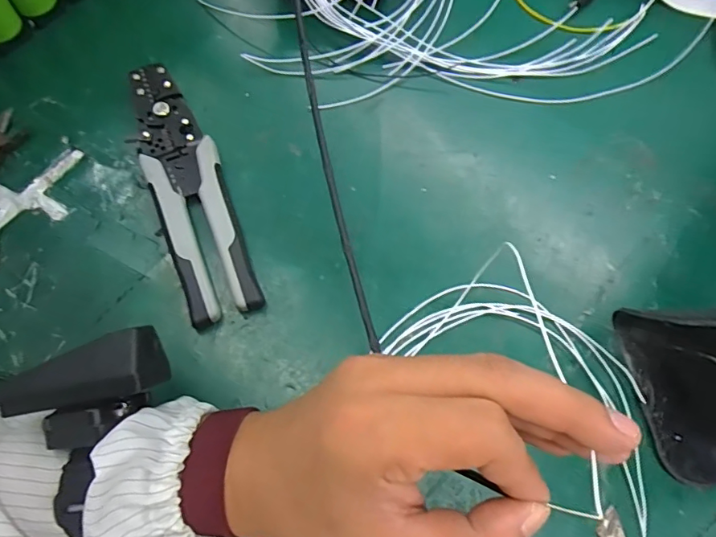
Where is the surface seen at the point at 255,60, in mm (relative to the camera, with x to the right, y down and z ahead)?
(-79, -159, 371)

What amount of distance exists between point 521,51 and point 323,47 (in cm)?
15.5

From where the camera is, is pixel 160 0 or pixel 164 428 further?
pixel 160 0

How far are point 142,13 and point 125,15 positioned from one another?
0.049 feet

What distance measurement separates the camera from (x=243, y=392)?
29.6 cm

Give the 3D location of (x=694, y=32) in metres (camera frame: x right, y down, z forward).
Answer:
(0.268, -0.189, 0.416)

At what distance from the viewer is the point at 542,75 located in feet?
1.275

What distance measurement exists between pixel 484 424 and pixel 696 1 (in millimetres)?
438

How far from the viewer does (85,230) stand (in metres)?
0.317

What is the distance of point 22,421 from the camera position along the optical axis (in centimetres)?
23.5

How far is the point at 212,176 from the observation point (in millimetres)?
324

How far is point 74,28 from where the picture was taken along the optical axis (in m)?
0.384

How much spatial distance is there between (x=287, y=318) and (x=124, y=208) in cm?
13.7

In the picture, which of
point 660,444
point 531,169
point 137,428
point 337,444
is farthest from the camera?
point 531,169

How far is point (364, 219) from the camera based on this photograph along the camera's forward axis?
33.5 cm

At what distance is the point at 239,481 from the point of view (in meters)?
0.200

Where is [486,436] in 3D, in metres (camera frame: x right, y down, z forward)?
(0.040, 0.053, 0.159)

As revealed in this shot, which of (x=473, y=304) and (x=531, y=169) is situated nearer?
(x=473, y=304)

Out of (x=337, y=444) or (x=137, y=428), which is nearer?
(x=337, y=444)

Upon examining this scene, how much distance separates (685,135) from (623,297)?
0.148 m

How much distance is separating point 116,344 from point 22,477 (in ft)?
0.246

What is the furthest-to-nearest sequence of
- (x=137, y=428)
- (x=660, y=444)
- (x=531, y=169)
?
1. (x=531, y=169)
2. (x=660, y=444)
3. (x=137, y=428)

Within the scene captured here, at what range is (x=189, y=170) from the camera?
0.332 metres
